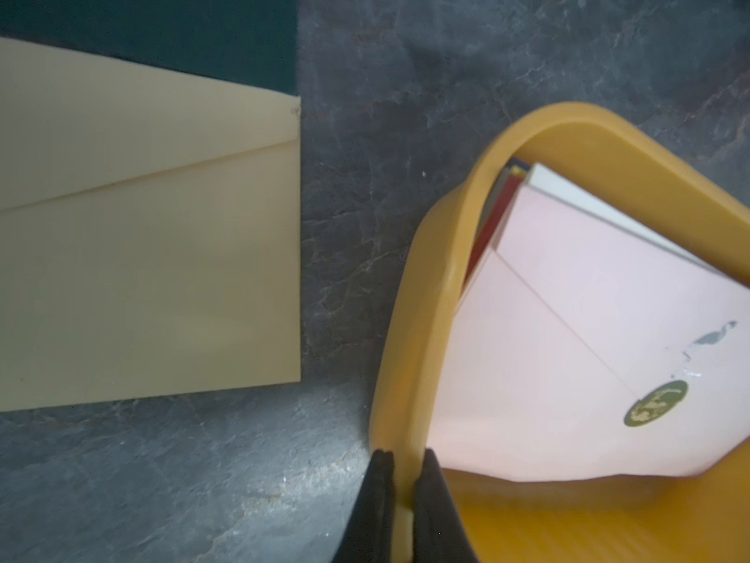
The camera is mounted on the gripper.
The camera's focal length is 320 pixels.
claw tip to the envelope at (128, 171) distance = 12.8 centimeters.
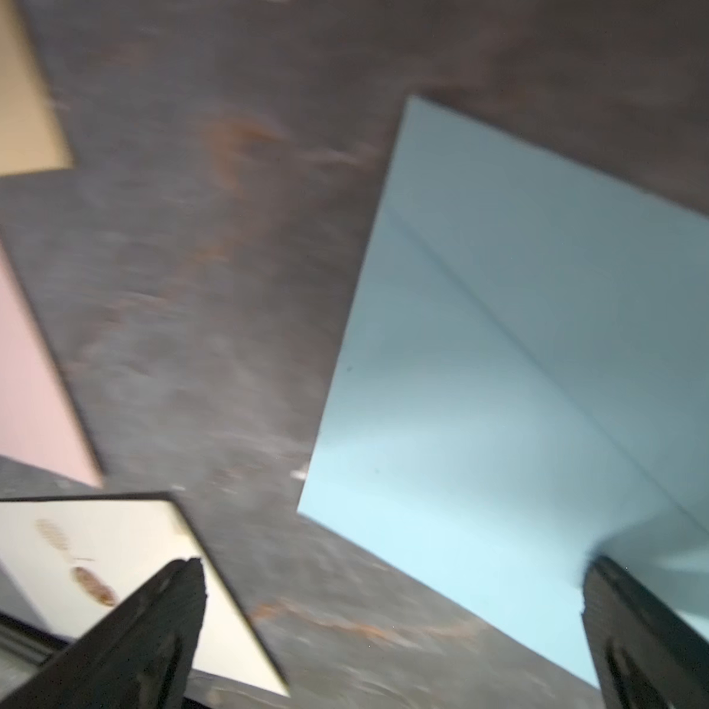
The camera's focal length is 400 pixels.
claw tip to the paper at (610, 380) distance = 6.4 centimeters.
